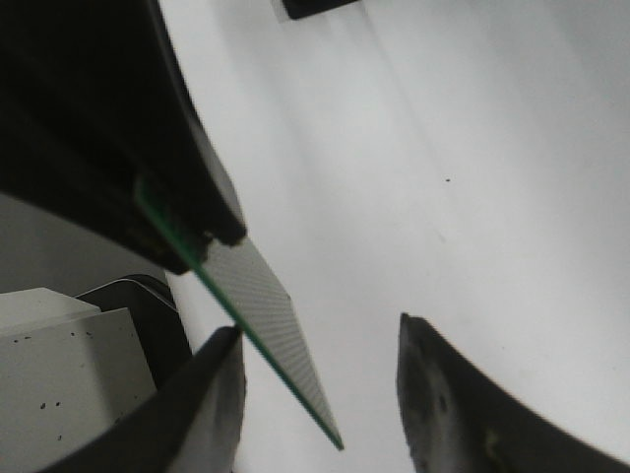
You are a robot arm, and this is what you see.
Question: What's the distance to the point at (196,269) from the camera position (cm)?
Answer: Roughly 8.8 centimeters.

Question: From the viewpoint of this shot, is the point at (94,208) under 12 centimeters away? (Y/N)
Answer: Y

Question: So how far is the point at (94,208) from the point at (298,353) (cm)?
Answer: Best guess: 8.7 centimeters.

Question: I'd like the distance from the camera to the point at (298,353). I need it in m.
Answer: The point at (298,353) sits about 0.147 meters away.

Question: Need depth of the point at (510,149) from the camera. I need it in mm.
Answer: 252 millimeters from the camera.

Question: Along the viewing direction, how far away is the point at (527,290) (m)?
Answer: It's 0.233 meters away.

